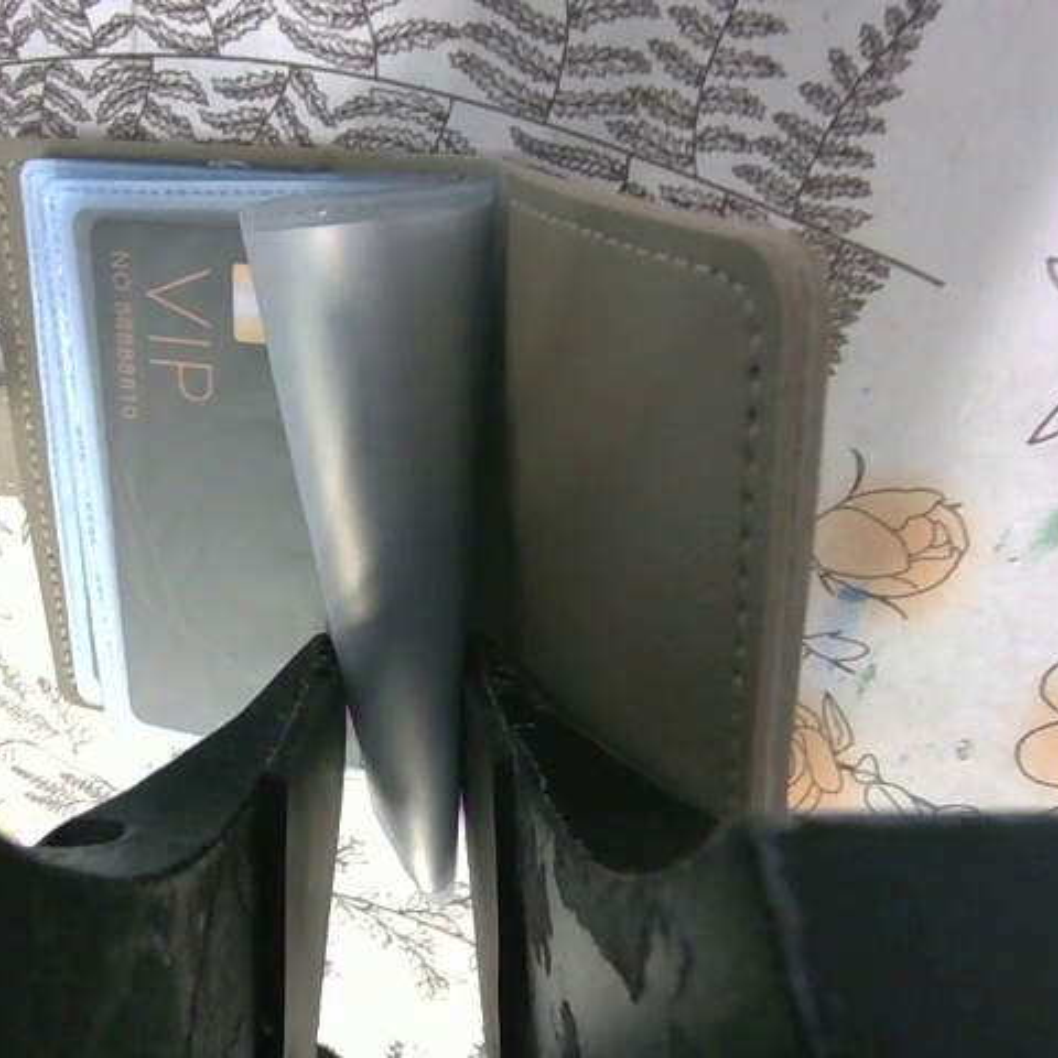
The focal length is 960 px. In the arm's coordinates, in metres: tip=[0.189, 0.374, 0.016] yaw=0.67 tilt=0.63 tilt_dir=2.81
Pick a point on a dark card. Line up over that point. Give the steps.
Dark card: pixel (219, 578)
Where the gripper would land: (424, 629)
Gap right in the picture ≈ -0.027 m
Gap up in the picture ≈ 0.013 m
Picture right, in the arm's axes = (cos(yaw), sin(yaw)) = (cos(0.67), sin(0.67)) = (0.784, 0.621)
Picture up, in the arm's axes = (-sin(yaw), cos(yaw)) = (-0.621, 0.784)
Move = gap right × picture right + gap up × picture up = -0.027 × (0.784, 0.621) + 0.013 × (-0.621, 0.784) = (-0.029, -0.007) m
Goal = tip + move = (0.189, 0.374) + (-0.029, -0.007) = (0.160, 0.367) m
Length of the move = √((-0.029)² + (-0.007)²) = 0.030 m
Lined up already (within 0.02 m)? 0.030 ≥ 0.02, so no
